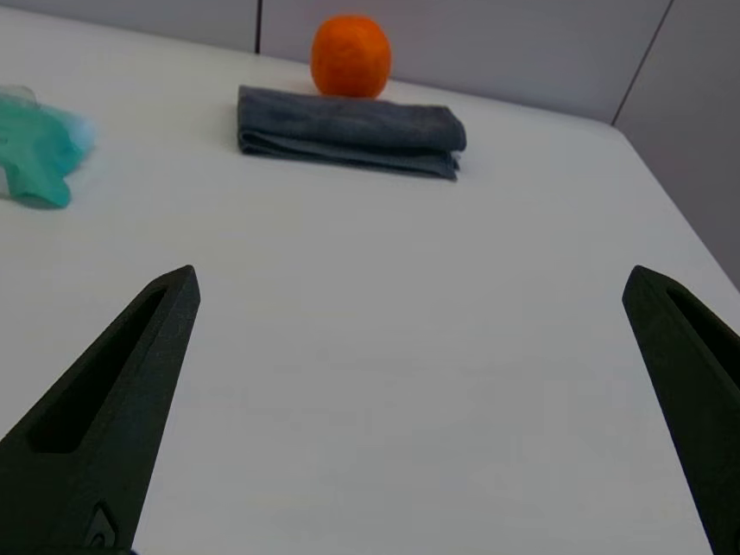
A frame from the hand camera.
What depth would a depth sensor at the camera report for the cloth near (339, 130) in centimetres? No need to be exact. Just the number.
43

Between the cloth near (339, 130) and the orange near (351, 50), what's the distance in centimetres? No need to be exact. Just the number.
10

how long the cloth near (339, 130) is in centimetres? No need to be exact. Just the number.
18

